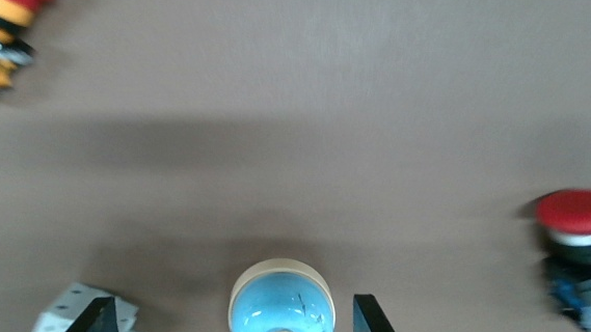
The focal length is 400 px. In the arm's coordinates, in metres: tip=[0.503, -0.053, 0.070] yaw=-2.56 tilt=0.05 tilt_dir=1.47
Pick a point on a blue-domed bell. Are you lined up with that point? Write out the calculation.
Blue-domed bell: pixel (280, 317)
Spot straight below the gripper: (245, 235)
Error right in the picture ≈ 0.020 m
Error up in the picture ≈ -0.033 m
Picture right, in the arm's axes = (cos(yaw), sin(yaw)) = (cos(-2.56), sin(-2.56)) = (-0.836, -0.549)
Picture up, in the arm's axes = (-sin(yaw), cos(yaw)) = (0.549, -0.836)
Move = error right * picture right + error up * picture up = 0.020 * (-0.836, -0.549) + (-0.033) * (0.549, -0.836) = (-0.035, 0.017) m
New position = tip + move = (0.503, -0.053) + (-0.035, 0.017) = (0.468, -0.036) m
Length of the move = sqrt((-0.035)^2 + 0.017^2) = 0.039 m
Lined up (within 0.02 m)? 0.039 >= 0.02, so no
